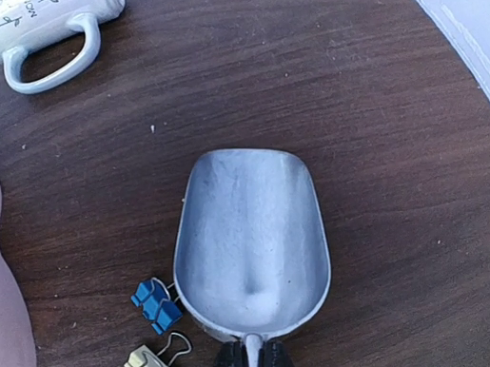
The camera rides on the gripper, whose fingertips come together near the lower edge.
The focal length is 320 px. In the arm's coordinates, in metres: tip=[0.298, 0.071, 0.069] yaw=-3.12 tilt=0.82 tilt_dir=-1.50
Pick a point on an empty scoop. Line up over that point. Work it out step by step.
Empty scoop: pixel (252, 242)
Where the gripper would land: (253, 354)
Gap right in the picture ≈ -0.001 m
Gap up in the picture ≈ 0.043 m
Picture right, in the arm's axes = (cos(yaw), sin(yaw)) = (cos(-3.12), sin(-3.12)) = (-1.000, -0.022)
Picture up, in the arm's axes = (-sin(yaw), cos(yaw)) = (0.022, -1.000)
Move = gap right * picture right + gap up * picture up = -0.001 * (-1.000, -0.022) + 0.043 * (0.022, -1.000) = (0.002, -0.043) m
Goal = tip + move = (0.298, 0.071) + (0.002, -0.043) = (0.300, 0.028) m
Length of the move = sqrt(0.002^2 + (-0.043)^2) = 0.043 m
Lined up already (within 0.02 m)? 0.043 >= 0.02, so no
